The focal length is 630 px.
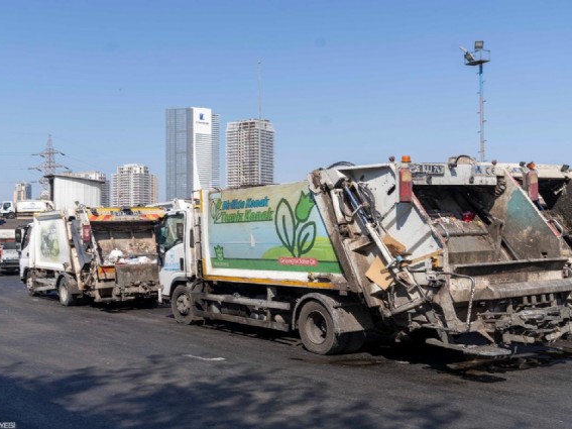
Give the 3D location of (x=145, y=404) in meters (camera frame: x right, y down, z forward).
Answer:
(-1.46, 1.98, 6.54)

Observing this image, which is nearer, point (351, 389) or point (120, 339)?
point (351, 389)

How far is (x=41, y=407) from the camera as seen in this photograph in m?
6.38

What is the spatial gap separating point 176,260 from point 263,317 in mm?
3035

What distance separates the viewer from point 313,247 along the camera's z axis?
9.45 meters

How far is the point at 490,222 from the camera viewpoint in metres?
9.76

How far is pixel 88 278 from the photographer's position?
15.6 metres

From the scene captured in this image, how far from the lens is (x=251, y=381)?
765 centimetres

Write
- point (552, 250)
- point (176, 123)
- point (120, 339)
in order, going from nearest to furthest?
point (552, 250)
point (120, 339)
point (176, 123)

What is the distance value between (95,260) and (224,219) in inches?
215

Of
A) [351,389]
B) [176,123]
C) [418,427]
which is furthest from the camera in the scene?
[176,123]

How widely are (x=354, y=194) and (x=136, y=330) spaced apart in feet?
18.1

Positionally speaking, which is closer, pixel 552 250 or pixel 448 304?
pixel 448 304

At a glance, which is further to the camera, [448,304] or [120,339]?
[120,339]

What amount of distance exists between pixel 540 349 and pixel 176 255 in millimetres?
6912

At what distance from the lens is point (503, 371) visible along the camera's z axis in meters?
8.21

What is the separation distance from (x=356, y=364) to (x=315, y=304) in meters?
1.14

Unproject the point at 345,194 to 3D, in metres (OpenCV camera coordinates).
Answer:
(0.84, -0.28, 9.00)

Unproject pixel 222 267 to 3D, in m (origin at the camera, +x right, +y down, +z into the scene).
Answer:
(-1.16, 0.97, 11.52)

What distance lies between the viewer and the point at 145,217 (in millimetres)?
16479

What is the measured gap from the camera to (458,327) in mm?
7675

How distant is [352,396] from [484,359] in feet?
9.31

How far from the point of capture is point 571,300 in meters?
8.75
